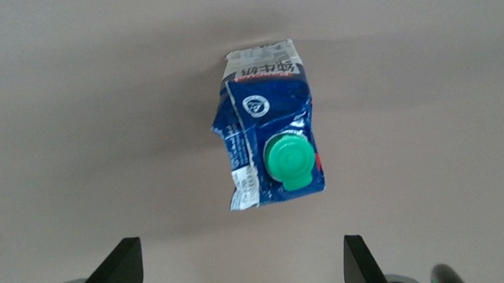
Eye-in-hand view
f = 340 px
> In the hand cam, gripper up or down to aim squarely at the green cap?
up
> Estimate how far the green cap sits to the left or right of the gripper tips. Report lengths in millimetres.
right by 25
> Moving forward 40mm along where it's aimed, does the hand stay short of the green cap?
yes
